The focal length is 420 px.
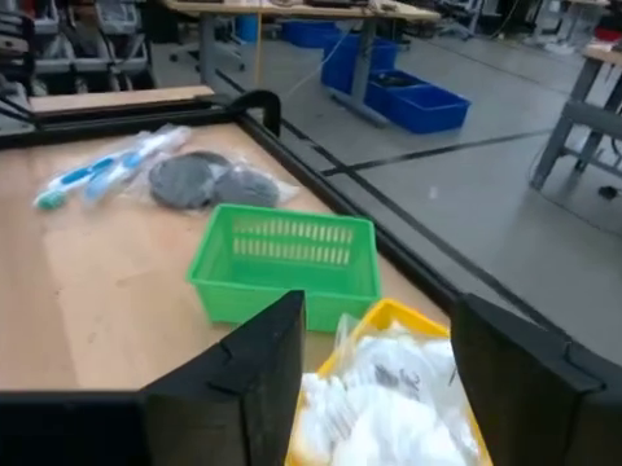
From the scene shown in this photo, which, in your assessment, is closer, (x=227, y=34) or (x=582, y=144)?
(x=582, y=144)

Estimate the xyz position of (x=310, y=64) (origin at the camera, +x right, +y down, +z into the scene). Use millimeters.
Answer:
(-1, -1638, 4098)

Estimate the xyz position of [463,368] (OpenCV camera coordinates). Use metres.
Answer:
(0.035, 0.031, 0.095)

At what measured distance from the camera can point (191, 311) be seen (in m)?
0.374

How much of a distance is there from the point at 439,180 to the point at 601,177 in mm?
1259

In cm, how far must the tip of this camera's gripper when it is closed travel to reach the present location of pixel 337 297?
21.7

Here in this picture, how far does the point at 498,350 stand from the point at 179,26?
391.4 cm

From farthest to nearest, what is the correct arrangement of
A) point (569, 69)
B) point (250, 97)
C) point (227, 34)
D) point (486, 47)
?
1. point (486, 47)
2. point (569, 69)
3. point (227, 34)
4. point (250, 97)

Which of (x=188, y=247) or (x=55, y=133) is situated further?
(x=55, y=133)

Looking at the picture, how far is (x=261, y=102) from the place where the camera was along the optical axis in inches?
29.03

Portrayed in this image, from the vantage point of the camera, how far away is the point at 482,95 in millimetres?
3730

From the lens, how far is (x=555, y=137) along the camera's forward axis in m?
2.426

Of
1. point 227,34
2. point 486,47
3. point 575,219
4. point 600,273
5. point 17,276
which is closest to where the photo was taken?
point 17,276

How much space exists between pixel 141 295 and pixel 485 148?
9.859 feet

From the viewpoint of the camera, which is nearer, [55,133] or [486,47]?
[55,133]

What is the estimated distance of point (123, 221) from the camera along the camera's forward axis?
468 mm

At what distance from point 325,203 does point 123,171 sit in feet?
0.826

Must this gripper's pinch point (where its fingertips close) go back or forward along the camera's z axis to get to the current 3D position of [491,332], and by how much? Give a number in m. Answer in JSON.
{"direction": "back", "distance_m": 0.028}

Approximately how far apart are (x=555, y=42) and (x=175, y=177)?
572.3 centimetres

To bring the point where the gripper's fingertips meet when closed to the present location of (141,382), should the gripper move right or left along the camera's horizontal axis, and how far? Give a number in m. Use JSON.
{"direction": "left", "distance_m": 0.140}

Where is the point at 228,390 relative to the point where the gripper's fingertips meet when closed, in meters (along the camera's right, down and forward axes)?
(-0.028, 0.003, -0.049)

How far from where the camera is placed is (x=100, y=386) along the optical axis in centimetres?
30.9

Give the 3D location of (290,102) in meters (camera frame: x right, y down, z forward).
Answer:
(-0.151, -1.004, 3.272)

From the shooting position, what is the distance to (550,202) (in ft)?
7.908

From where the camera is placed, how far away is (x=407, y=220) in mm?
2098

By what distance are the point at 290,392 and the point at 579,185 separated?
3107 mm

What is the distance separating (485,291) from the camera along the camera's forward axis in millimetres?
1725
